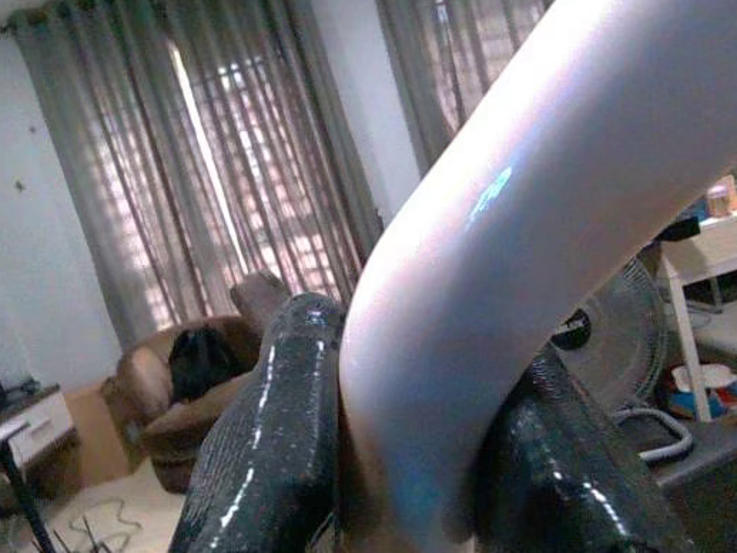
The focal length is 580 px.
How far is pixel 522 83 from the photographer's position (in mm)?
62

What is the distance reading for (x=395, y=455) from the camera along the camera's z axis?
6.7 cm

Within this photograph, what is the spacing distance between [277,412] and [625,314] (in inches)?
45.68

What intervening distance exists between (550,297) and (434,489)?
0.027 meters

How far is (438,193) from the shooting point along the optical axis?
0.210 feet

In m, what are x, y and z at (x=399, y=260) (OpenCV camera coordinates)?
(0.003, -0.002, 0.065)

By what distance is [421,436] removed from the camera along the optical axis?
66mm

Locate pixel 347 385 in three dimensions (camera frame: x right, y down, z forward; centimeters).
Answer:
(-0.3, 1.3, 6.8)

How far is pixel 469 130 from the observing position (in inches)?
2.58

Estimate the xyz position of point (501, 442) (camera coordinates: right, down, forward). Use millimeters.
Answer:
(15, 18, 64)

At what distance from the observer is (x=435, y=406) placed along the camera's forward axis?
0.211ft

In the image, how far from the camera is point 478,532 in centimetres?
7.0

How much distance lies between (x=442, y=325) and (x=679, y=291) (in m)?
1.411

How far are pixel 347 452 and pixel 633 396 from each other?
1185 mm

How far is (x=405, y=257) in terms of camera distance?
0.211ft

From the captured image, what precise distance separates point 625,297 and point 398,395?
1.159 metres

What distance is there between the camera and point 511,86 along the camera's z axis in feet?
0.207

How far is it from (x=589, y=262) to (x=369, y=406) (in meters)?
0.029
